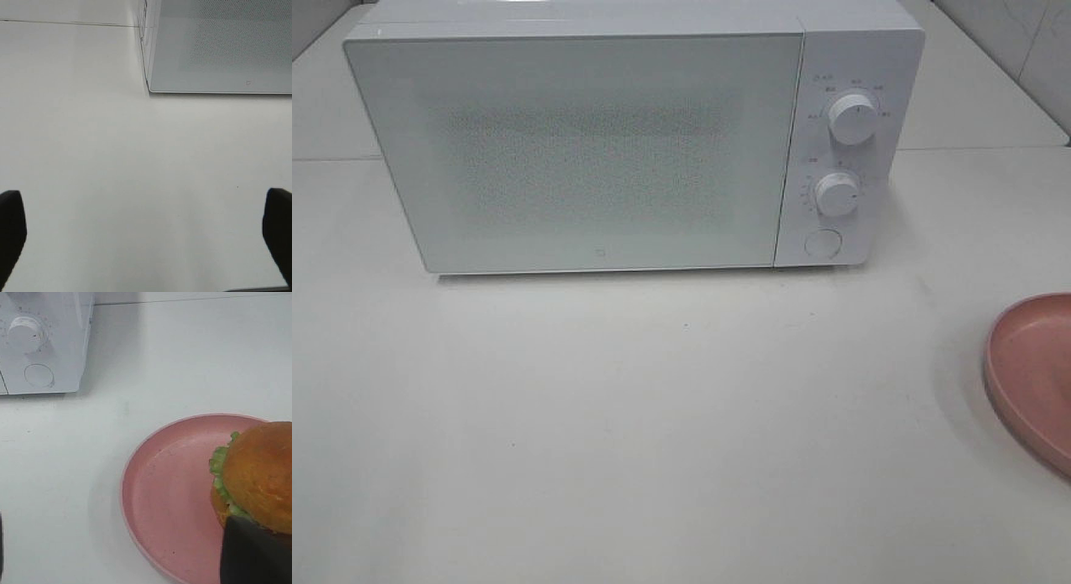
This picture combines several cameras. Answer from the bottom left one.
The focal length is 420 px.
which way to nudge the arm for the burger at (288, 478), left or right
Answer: Right.
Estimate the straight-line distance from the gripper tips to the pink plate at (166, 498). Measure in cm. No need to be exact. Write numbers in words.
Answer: Thirty-one centimetres.
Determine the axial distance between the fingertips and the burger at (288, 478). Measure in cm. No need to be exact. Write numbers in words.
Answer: Seventeen centimetres.
